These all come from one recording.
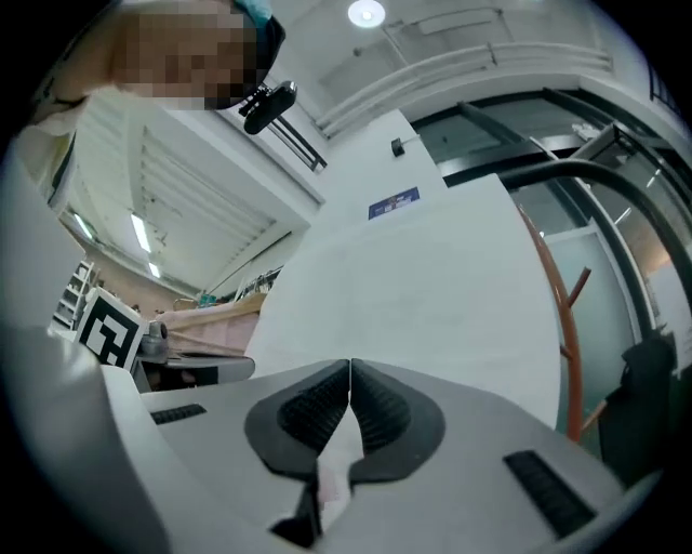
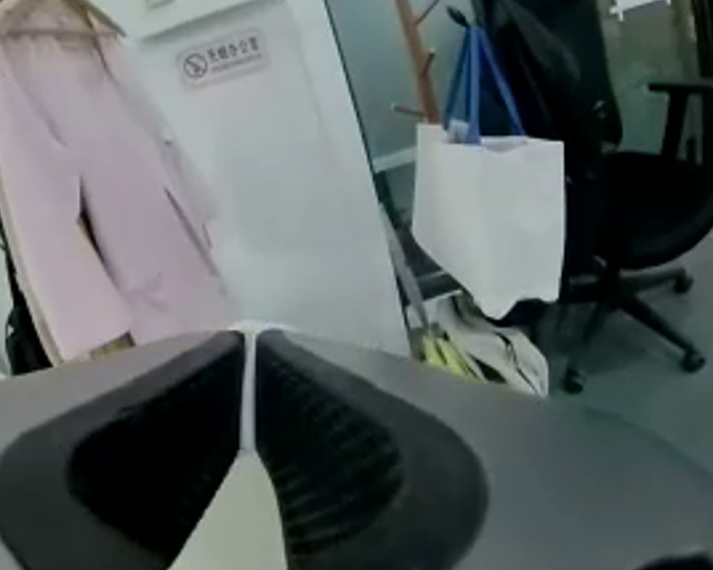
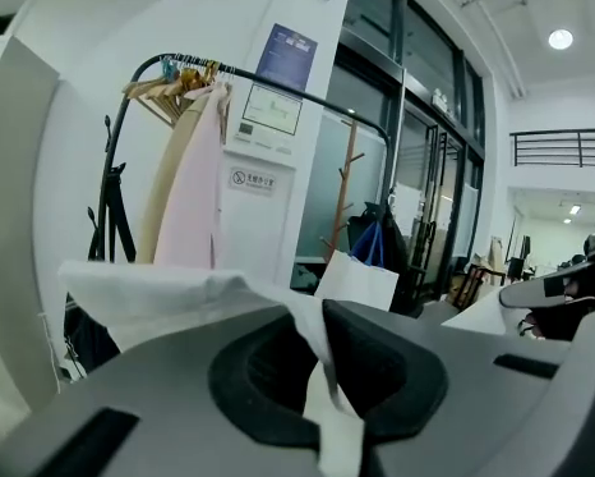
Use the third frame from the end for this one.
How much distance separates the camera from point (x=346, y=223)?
I'd say 1.0 m.

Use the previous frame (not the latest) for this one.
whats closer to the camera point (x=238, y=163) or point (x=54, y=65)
Point (x=54, y=65) is nearer the lens.

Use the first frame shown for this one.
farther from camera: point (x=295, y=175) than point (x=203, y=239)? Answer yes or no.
No.

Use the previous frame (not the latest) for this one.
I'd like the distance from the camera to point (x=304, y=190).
I'd say 1.1 m.

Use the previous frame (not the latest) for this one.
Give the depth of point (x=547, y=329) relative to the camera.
It's 1.5 m away.

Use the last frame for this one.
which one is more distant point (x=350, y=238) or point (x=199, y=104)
Point (x=350, y=238), it's more distant.

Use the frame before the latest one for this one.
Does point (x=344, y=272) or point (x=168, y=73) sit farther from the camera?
Point (x=344, y=272) lies farther out.

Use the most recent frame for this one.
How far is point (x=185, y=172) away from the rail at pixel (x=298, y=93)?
roughly 0.5 m

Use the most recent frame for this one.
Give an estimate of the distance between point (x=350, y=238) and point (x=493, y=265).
Approximately 3.4 m.

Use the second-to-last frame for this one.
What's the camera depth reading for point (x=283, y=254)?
1.2 m from the camera.

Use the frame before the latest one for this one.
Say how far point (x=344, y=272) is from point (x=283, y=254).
About 0.2 m, straight-line.

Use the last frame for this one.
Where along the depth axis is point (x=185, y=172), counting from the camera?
0.3 m, roughly.

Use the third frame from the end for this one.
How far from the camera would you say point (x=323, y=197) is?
Around 1.4 m.

